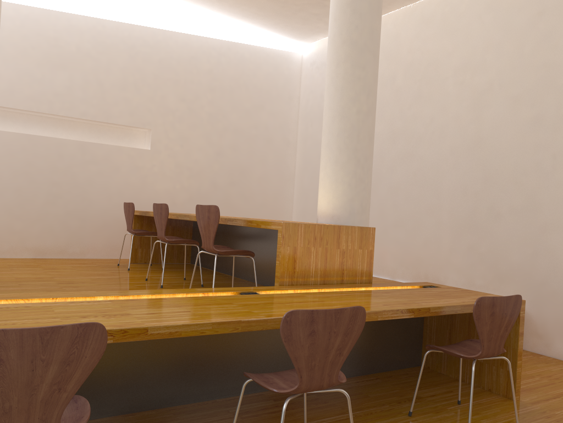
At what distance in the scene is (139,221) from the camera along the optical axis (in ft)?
18.4

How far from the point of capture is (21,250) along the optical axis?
542 cm

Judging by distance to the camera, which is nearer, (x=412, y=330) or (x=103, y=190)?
(x=412, y=330)

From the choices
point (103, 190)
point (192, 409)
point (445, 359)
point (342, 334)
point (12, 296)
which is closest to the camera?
point (342, 334)

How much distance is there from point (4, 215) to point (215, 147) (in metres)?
2.66

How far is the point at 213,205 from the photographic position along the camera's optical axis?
3239mm

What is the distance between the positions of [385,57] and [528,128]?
7.03ft

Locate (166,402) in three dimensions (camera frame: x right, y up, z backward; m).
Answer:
(-0.59, -0.98, -2.51)

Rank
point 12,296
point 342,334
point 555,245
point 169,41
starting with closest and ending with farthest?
point 342,334 → point 12,296 → point 555,245 → point 169,41

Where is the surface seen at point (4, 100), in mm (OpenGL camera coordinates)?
(-3008, 1204, -5299)

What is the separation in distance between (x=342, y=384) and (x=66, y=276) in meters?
2.63

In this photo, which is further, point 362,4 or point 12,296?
point 362,4

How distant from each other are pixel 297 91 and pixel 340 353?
6008mm

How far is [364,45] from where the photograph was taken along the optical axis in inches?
150

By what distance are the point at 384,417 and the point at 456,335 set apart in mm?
1014

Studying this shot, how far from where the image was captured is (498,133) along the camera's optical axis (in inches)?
180

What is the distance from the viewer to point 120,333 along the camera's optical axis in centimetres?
166

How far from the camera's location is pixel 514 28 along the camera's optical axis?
4482 millimetres

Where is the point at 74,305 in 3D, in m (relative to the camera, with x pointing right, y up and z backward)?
(-0.84, -0.38, -1.97)

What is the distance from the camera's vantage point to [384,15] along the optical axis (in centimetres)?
594

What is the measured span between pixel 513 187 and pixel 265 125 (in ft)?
12.1

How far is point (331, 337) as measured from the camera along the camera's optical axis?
1.79m

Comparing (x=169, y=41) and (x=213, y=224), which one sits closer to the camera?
(x=213, y=224)
